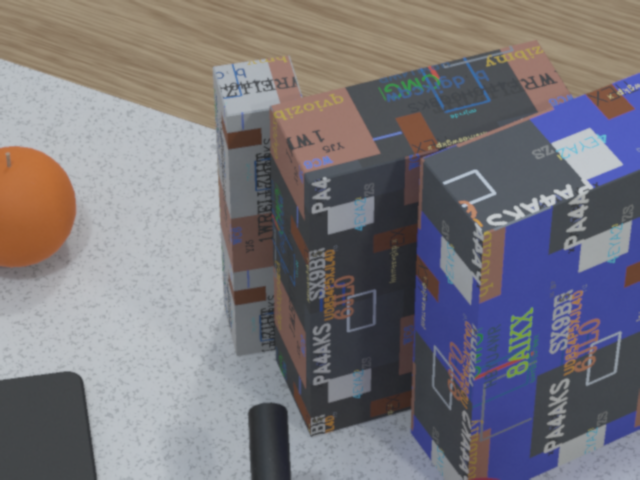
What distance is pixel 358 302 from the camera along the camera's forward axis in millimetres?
1346

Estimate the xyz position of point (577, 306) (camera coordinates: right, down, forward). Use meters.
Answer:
(0.136, 0.035, 1.304)

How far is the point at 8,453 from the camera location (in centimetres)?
139.9

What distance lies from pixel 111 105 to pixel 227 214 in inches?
9.75

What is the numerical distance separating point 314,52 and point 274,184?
1293 millimetres

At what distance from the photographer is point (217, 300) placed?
149.0cm

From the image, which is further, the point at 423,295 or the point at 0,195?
the point at 0,195

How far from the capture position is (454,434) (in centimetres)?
135.5

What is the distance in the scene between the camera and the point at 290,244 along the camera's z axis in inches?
52.82

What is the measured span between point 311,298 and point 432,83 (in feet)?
0.434

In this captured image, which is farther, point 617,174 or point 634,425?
point 634,425

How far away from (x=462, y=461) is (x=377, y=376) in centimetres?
7.5

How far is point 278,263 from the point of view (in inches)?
54.43

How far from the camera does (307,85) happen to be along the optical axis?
2.589m

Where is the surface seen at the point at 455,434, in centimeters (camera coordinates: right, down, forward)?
(7.4, 10.6, 135.4)

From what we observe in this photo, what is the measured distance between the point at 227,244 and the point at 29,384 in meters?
0.143

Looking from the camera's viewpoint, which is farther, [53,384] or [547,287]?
[53,384]

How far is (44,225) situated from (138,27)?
3.951ft

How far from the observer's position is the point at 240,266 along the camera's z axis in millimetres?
1404

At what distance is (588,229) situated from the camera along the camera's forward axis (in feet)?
4.142

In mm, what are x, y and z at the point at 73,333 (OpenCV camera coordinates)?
(-147, 56, 1472)
